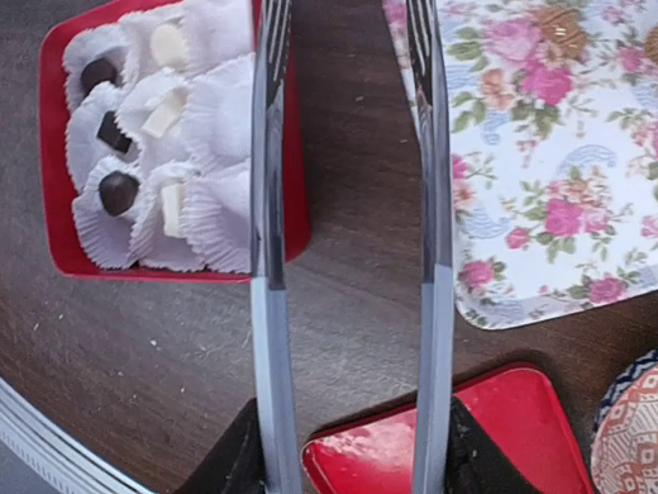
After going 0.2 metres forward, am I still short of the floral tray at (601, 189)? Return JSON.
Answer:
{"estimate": false}
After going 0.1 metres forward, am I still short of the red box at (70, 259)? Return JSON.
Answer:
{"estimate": true}
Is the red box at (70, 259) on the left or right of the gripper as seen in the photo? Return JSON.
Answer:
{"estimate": "left"}
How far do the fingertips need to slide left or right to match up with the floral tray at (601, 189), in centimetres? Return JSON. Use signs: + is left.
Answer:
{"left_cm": -14.8}
